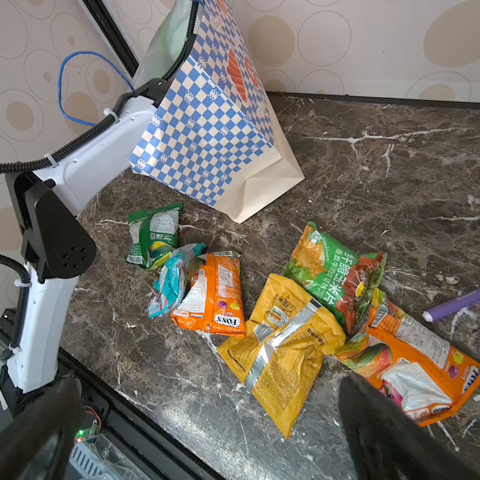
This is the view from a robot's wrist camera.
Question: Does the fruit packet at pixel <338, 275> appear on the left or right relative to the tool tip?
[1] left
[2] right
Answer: [2]

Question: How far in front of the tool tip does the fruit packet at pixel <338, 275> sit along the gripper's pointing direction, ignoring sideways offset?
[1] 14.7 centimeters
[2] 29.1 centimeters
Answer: [2]

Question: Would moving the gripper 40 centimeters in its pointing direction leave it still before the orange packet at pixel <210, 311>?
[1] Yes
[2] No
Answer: [2]

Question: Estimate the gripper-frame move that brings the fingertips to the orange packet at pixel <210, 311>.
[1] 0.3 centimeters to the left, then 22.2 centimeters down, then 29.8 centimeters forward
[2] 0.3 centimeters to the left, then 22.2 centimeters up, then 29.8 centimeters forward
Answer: [1]

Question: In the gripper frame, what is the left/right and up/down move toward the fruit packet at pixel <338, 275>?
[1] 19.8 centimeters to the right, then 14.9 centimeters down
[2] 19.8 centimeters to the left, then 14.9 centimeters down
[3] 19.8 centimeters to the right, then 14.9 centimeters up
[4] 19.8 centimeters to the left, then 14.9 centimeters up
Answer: [1]

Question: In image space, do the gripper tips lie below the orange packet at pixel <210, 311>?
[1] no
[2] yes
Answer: [2]

